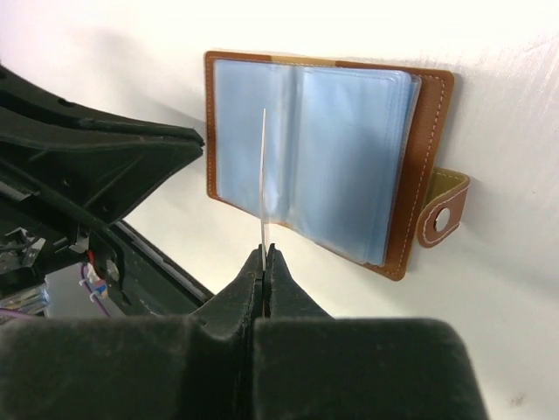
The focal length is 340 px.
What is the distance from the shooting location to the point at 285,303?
87mm

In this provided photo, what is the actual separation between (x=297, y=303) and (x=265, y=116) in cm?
14.1

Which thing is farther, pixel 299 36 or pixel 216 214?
pixel 216 214

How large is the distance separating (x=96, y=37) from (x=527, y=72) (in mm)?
345

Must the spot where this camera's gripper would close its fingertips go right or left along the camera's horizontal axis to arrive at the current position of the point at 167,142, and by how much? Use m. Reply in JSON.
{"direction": "left", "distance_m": 0.064}

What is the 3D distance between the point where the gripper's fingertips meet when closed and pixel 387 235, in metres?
0.062

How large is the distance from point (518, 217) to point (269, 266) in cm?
10.7

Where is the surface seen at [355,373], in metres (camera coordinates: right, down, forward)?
(0.007, 0.014, 0.031)

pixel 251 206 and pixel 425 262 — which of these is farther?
pixel 251 206

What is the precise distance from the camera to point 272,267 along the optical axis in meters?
0.118

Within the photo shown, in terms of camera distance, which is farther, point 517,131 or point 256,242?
point 256,242

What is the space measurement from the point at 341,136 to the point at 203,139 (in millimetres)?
126

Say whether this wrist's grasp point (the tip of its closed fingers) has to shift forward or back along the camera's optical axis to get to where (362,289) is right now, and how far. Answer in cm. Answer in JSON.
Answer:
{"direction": "forward", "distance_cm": 5.6}

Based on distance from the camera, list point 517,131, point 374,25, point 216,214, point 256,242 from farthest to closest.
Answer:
point 216,214, point 256,242, point 374,25, point 517,131

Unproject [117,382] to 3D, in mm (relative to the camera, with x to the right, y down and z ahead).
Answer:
(-15, 15, 30)

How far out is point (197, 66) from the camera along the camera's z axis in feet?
0.792

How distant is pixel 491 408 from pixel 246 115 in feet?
0.690

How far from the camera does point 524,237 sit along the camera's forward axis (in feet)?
0.468

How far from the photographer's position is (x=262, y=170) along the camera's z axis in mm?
210

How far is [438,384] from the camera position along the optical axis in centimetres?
3.0

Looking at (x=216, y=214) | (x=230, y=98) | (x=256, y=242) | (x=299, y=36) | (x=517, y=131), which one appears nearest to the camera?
(x=517, y=131)

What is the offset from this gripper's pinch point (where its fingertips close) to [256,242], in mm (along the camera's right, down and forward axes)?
(-13, 3, 107)

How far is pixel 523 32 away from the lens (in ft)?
0.408

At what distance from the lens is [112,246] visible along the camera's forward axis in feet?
1.386

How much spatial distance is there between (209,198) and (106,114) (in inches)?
3.82

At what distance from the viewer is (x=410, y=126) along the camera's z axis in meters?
0.150

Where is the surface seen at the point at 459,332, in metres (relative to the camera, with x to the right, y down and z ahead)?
(0.091, 0.062, 0.173)
